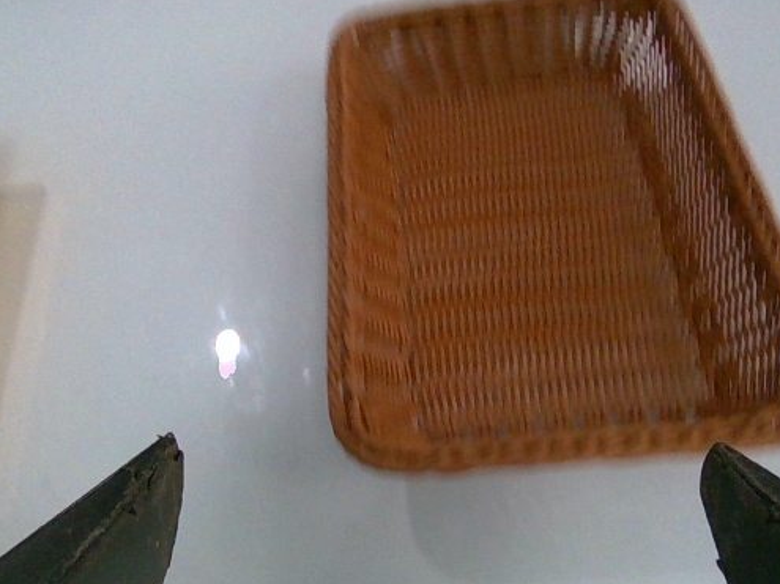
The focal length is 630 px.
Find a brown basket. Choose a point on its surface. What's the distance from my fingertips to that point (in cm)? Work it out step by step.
Where the fingertips would meet: at (440, 460), depth ≈ 10.0 cm
Brown basket: at (564, 279), depth ≈ 39.7 cm
Forward = object depth − fingertip depth = 39.7 − 10.0 = 29.7 cm
Right of the fingertips ≈ 10.2 cm
Down from the fingertips ≈ -4.8 cm
Straight-line distance = √(forward² + right² + down²) = √(29.7² + 10.2² + (-4.8)²) = 31.8 cm
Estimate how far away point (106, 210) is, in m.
0.486
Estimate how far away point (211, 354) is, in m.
0.408
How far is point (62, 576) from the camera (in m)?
0.068
